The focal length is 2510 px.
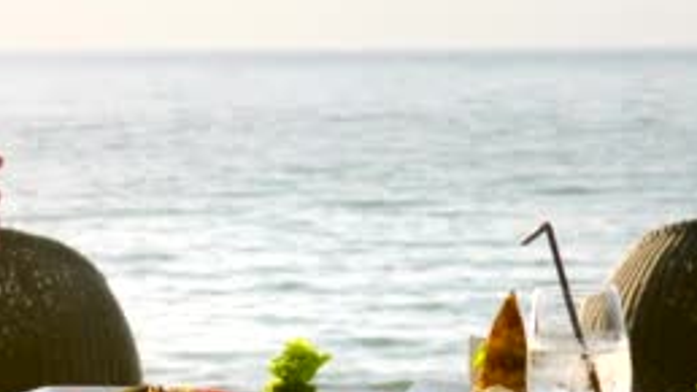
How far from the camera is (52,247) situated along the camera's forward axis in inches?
164

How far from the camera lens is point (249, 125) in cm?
4947

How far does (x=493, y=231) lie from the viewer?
86.2ft

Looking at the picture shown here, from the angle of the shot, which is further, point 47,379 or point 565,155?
point 565,155

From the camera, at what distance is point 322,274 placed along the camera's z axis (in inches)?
843

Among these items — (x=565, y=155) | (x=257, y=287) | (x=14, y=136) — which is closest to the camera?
(x=257, y=287)

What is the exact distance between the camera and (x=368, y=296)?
19.7m

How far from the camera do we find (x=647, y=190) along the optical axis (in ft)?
106

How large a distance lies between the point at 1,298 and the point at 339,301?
15188 mm

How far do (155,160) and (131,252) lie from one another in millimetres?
14656

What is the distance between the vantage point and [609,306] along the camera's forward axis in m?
2.57

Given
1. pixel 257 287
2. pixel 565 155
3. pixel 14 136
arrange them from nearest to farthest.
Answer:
pixel 257 287, pixel 565 155, pixel 14 136

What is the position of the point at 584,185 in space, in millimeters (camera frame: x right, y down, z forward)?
(3149, -146, 33626)

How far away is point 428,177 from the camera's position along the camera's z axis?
3452 cm

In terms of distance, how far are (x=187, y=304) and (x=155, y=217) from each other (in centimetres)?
946

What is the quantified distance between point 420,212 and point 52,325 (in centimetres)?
2481

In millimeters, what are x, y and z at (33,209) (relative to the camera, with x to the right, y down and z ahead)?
(-3734, 162, 29701)

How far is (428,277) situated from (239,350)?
5.78 metres

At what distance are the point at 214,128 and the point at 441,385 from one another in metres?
45.2

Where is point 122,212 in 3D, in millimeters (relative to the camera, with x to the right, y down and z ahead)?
(-2619, 189, 29103)

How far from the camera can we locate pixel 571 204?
99.4ft

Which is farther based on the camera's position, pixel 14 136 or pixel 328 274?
pixel 14 136

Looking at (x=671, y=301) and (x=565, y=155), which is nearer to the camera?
(x=671, y=301)
